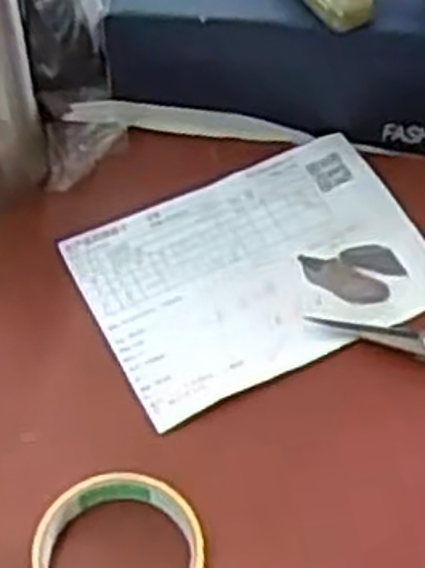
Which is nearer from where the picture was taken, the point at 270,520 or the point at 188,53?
the point at 270,520

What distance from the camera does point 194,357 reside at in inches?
25.14

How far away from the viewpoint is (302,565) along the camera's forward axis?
562 mm

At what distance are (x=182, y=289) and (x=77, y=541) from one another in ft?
0.561

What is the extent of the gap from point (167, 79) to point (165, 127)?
34 millimetres

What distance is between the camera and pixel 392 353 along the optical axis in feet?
2.071

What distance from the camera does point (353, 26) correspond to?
0.655 m

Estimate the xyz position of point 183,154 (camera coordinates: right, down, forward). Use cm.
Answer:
(-1.9, -8.7, 72.6)

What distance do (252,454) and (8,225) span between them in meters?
0.230

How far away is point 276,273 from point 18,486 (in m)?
0.205

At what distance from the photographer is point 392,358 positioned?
629 mm

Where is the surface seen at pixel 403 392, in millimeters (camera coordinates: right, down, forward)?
(110, 62, 620)

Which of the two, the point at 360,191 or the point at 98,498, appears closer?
the point at 98,498

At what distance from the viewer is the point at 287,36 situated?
0.670m

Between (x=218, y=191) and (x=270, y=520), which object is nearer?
(x=270, y=520)

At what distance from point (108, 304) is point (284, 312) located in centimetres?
10.8

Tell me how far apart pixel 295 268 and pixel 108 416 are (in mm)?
151

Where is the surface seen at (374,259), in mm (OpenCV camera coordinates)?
(101, -16, 674)

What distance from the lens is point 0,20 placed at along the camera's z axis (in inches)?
24.00

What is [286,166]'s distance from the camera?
28.04 inches

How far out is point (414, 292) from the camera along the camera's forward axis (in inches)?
26.05
